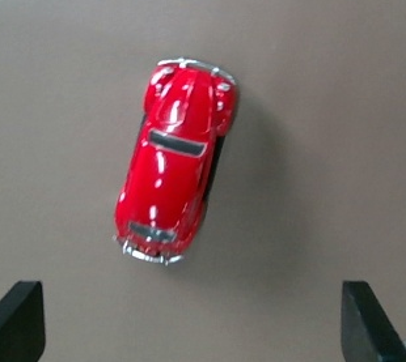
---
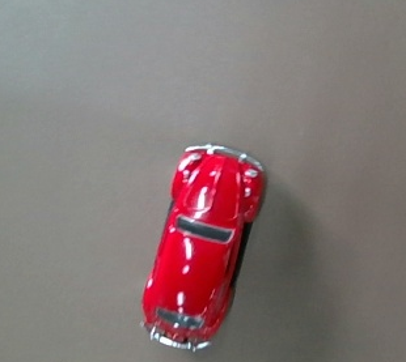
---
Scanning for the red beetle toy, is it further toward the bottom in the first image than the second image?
No.
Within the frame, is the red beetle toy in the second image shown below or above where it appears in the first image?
Below.
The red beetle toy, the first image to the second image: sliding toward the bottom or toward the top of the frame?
Toward the bottom.
